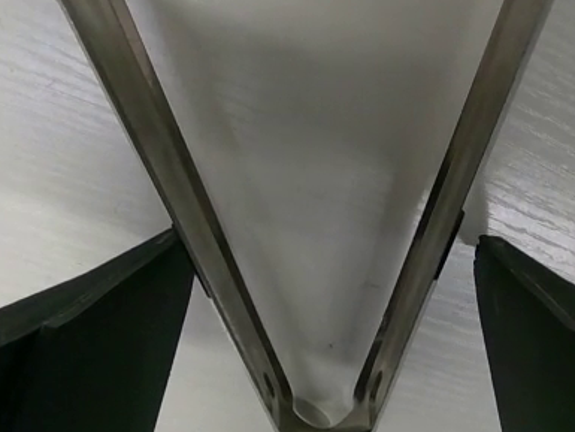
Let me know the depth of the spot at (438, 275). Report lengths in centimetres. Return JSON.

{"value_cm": 15.6}

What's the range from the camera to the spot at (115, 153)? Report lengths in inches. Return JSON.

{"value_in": 5.6}

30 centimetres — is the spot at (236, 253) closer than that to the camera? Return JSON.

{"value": true}

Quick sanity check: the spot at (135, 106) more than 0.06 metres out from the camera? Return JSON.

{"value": true}

